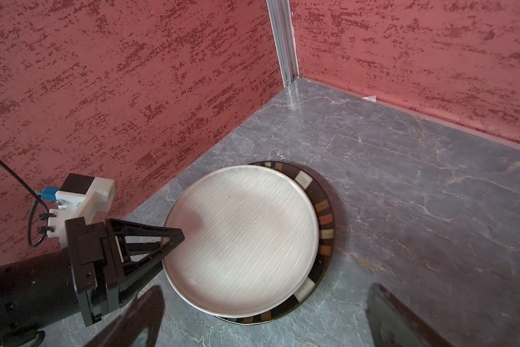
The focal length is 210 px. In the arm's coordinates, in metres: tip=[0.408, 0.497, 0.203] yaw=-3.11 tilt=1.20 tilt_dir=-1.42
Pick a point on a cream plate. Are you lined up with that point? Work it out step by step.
Cream plate: at (239, 265)
Where the gripper would land if it went straight down: (309, 342)
Offset right in the image: about -0.076 m
Offset up in the image: about 0.078 m
Image right, in the arm's axes = (cos(yaw), sin(yaw)) = (cos(-3.11), sin(-3.11)) = (-1.000, -0.032)
Image up, in the arm's axes = (-sin(yaw), cos(yaw)) = (0.032, -1.000)
Move = offset right * image right + offset up * image up = -0.076 * (-1.000, -0.032) + 0.078 * (0.032, -1.000) = (0.078, -0.076) m
New position = tip + move = (0.408, 0.497) + (0.078, -0.076) = (0.486, 0.421) m
Distance to move = sqrt(0.078^2 + (-0.076)^2) = 0.109 m
Lined up (within 0.02 m)? 0.109 >= 0.02, so no
